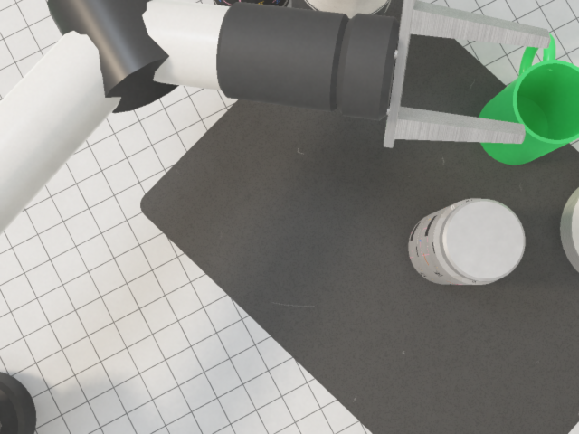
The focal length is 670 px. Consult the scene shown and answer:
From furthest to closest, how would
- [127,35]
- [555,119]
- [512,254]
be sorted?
[555,119] > [512,254] > [127,35]

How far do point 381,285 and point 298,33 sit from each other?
29.1 cm

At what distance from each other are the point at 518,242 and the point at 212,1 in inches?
13.96

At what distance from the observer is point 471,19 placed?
0.37m

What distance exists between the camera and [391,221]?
0.61m

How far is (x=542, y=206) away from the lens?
61.5cm

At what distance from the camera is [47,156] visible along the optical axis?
39.0 cm

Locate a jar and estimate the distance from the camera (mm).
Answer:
(468,243), 486 mm

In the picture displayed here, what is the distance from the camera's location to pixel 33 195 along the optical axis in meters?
0.40

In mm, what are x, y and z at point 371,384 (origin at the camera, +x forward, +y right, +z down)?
(597, 73, 149)

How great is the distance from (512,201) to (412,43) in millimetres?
173

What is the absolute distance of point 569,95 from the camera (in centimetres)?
56.4

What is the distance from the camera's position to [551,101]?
0.60 meters

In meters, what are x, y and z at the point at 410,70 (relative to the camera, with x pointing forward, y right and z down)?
(0.625, 0.112, -0.137)

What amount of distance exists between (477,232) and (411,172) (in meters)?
0.14

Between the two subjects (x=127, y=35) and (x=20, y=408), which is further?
(x=20, y=408)

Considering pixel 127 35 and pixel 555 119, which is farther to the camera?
pixel 555 119

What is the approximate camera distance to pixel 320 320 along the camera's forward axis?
0.60 metres

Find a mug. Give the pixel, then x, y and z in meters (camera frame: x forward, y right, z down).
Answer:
(537, 107), at (0.620, 0.229, -0.101)
